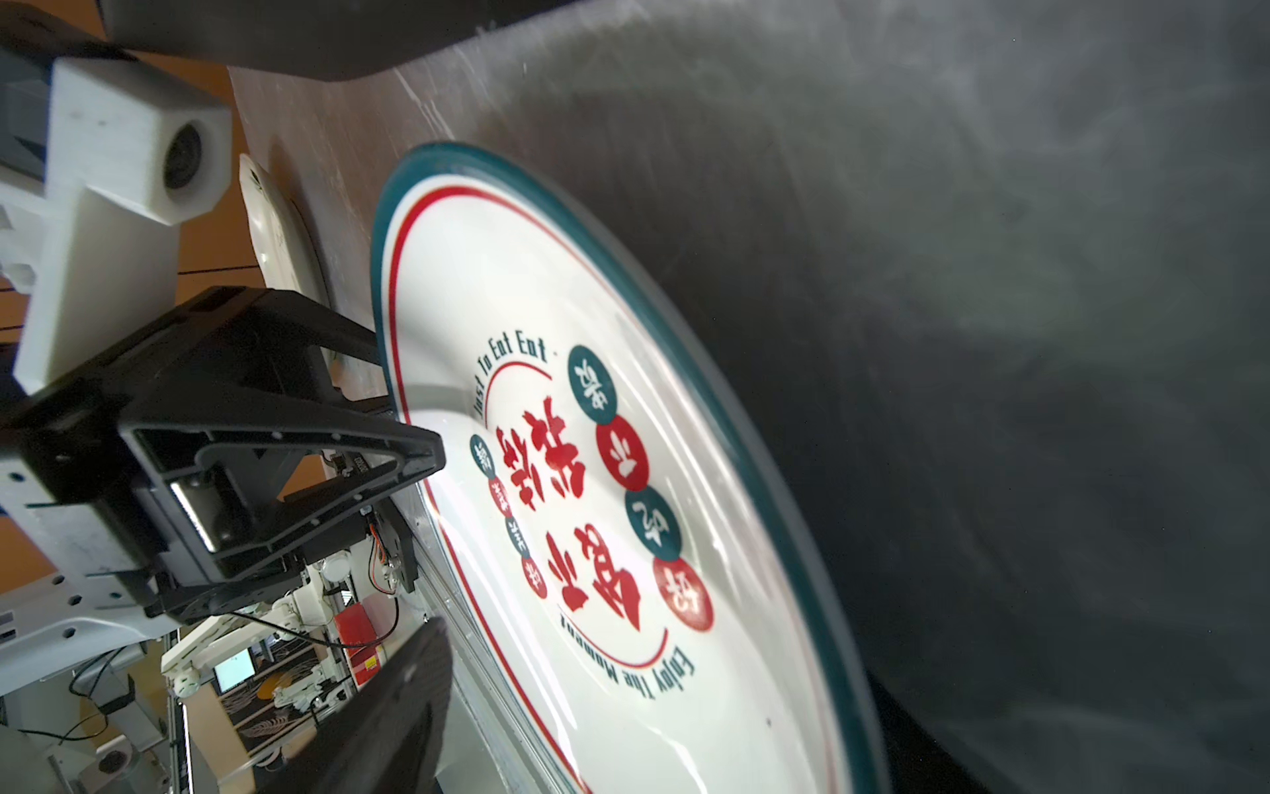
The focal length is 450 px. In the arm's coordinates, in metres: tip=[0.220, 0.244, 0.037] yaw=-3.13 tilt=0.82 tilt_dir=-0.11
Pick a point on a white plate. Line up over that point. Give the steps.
White plate: pixel (628, 541)
Spot straight below the gripper: (680, 593)
Gap right in the image ≈ -0.020 m
Gap up in the image ≈ 0.001 m
Image right, in the arm's axes = (cos(yaw), sin(yaw)) = (cos(-3.13), sin(-3.13)) = (-1.000, -0.012)
Image up, in the arm's axes = (-sin(yaw), cos(yaw)) = (0.012, -1.000)
Move = gap right × image right + gap up × image up = -0.020 × (-1.000, -0.012) + 0.001 × (0.012, -1.000) = (0.020, -0.001) m
Target = tip + move = (0.220, 0.244) + (0.020, -0.001) = (0.240, 0.243) m
Length of the move = √(0.020² + (-0.001)²) = 0.02002 m
Lined up before moving (within 0.02 m)? 0.02002 ≥ 0.02, so no
